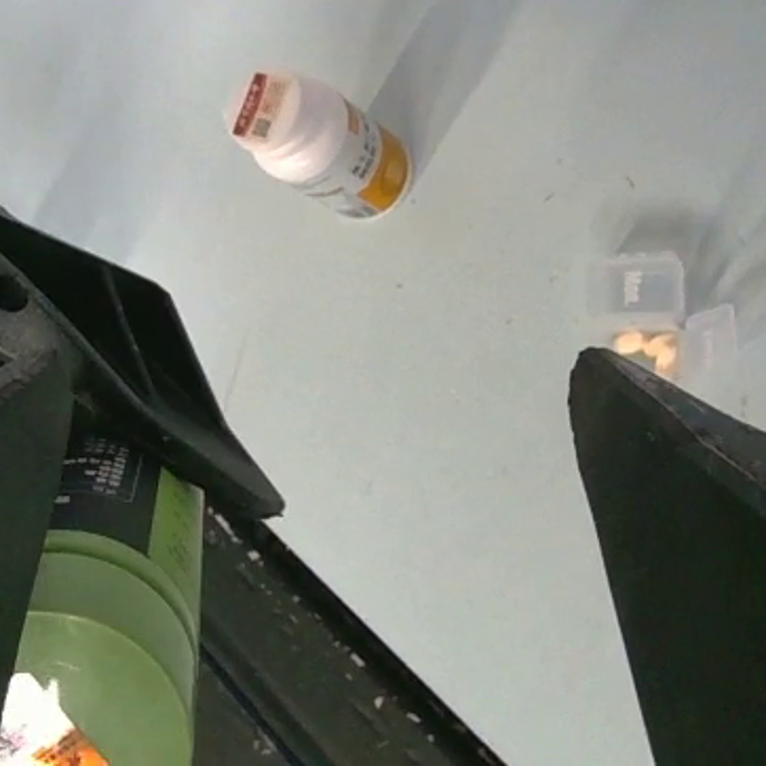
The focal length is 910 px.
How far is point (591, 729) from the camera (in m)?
0.37
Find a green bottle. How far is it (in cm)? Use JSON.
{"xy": [106, 629], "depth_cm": 13.9}
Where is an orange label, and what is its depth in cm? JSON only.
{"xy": [385, 174], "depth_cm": 45.3}
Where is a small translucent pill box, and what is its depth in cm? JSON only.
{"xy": [655, 315], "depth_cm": 38.1}
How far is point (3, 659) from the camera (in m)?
0.12
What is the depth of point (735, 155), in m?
0.40
